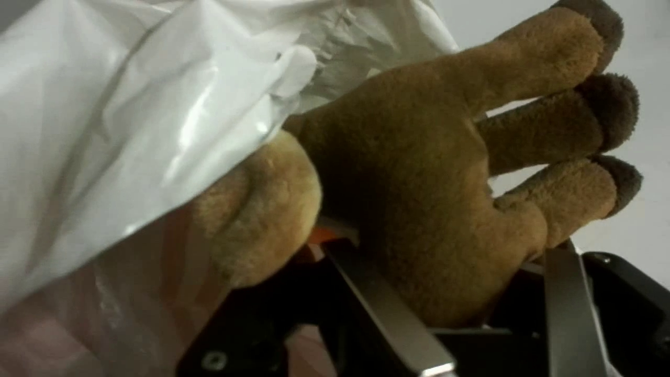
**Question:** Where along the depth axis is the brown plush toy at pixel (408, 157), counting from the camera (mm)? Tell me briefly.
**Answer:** Approximately 104 mm.

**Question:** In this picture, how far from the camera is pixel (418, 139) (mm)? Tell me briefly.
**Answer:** Roughly 105 mm.

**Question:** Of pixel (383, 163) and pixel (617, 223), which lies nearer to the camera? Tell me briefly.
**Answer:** Closer: pixel (383, 163)

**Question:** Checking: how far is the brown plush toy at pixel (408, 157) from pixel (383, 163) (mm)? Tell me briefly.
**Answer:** Approximately 7 mm.

